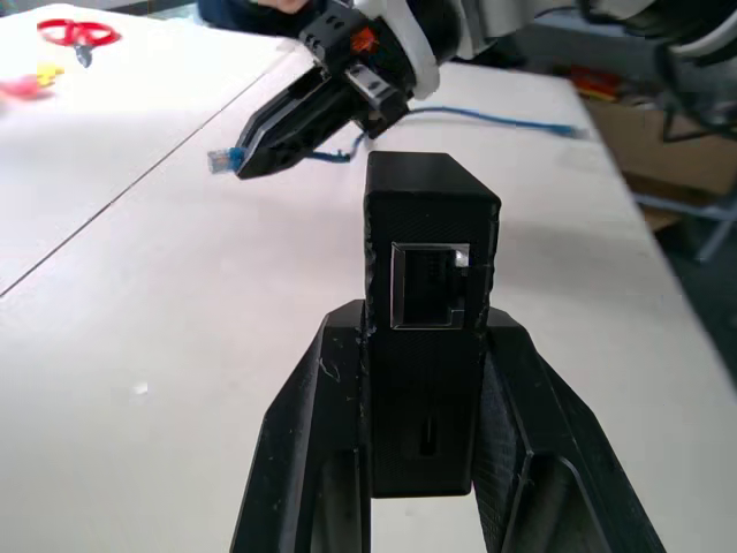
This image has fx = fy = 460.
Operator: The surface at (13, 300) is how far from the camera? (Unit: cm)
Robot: 25.2 cm
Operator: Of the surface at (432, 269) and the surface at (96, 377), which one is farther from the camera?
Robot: The surface at (96, 377)
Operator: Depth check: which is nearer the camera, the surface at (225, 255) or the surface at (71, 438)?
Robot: The surface at (71, 438)
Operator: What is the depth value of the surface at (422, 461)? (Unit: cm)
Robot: 8.1 cm
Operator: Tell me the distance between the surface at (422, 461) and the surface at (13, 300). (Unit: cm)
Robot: 27.1 cm
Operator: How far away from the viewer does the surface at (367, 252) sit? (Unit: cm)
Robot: 7.3 cm
